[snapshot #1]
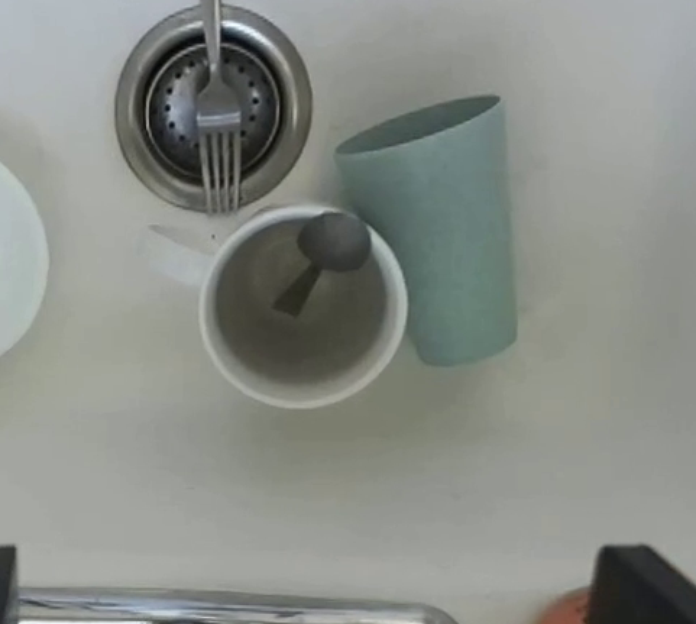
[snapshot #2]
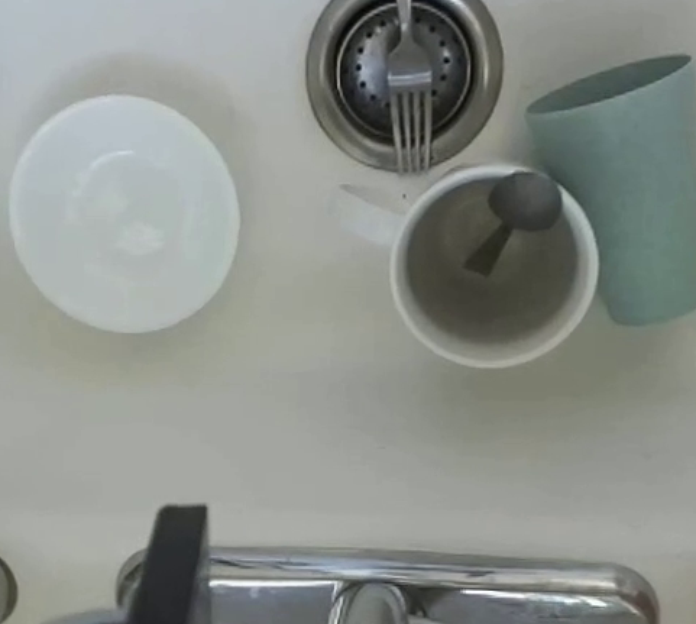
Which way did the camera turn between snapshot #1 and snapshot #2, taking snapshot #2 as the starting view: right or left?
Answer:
Right.
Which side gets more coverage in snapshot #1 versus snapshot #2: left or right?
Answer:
Right.
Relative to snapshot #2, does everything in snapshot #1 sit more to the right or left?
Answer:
Left.
